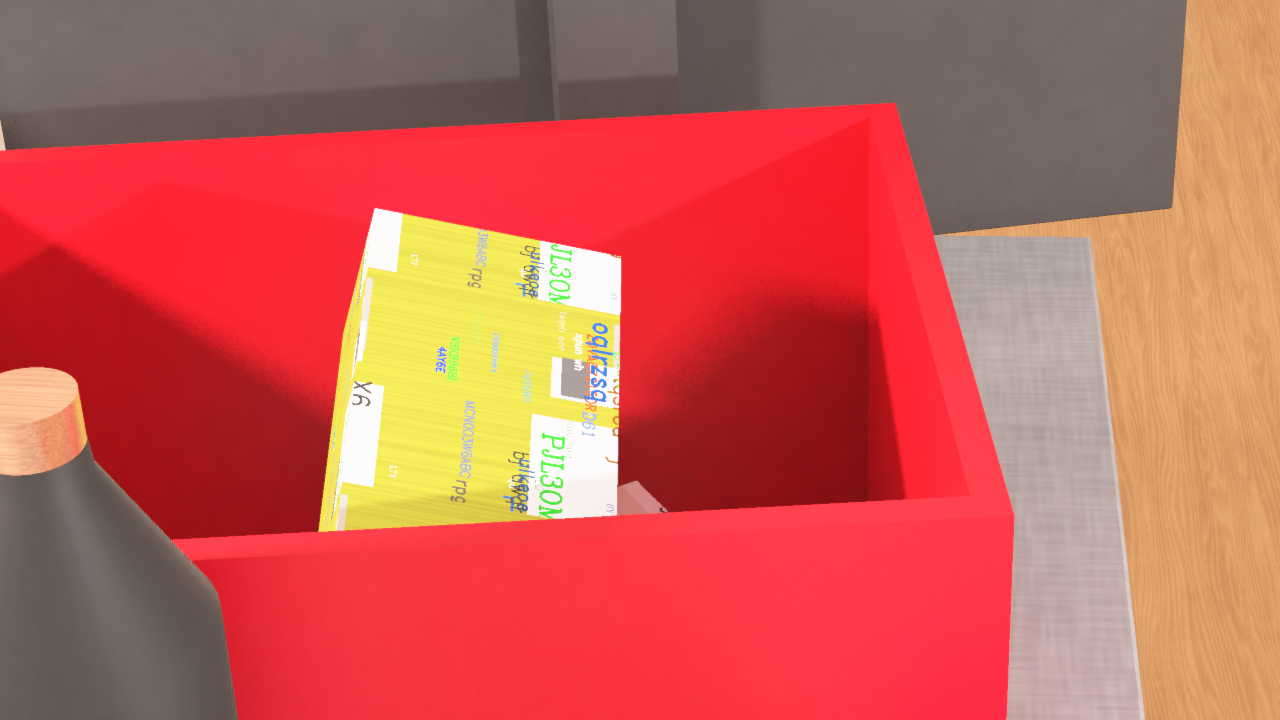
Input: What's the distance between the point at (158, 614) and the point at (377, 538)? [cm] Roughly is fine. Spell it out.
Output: Ten centimetres
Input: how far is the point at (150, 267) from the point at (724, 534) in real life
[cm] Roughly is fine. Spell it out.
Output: Thirty-seven centimetres
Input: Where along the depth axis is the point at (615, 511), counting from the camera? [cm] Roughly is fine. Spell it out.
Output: Eighty-seven centimetres
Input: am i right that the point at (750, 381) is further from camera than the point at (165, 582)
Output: Yes
